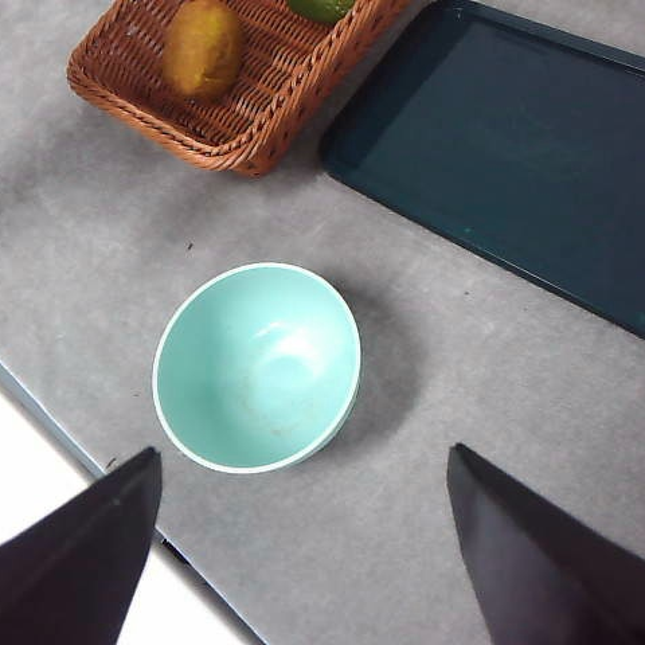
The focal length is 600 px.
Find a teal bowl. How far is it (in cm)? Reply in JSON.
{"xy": [257, 376], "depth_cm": 38.1}
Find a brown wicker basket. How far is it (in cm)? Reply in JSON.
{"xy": [305, 63], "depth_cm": 38.5}
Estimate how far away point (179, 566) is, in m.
0.358
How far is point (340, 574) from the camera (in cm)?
32.8
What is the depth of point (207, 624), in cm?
33.9
